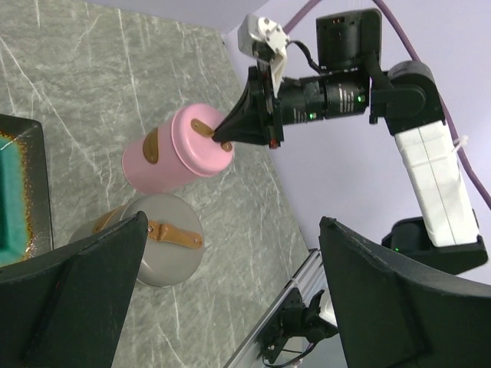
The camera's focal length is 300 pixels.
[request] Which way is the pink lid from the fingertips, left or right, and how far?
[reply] left 5.4 centimetres
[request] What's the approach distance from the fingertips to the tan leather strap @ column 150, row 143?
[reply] 24.8 centimetres
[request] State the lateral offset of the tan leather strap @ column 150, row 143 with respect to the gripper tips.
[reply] left 13.6 centimetres
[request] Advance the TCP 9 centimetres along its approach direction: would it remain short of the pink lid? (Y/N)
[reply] Y
